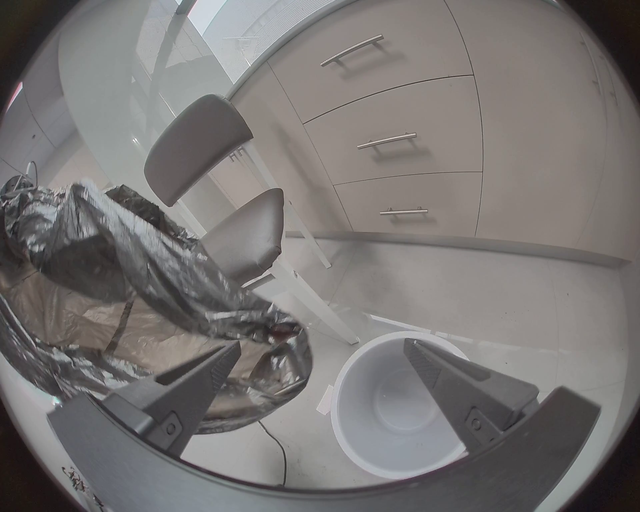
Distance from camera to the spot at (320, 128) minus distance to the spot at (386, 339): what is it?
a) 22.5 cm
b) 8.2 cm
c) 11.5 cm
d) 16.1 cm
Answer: d)
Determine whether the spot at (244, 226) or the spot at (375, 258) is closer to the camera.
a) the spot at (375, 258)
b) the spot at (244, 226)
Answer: b)
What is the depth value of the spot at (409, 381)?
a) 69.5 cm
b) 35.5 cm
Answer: b)
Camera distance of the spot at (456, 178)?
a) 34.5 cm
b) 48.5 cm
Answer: a)
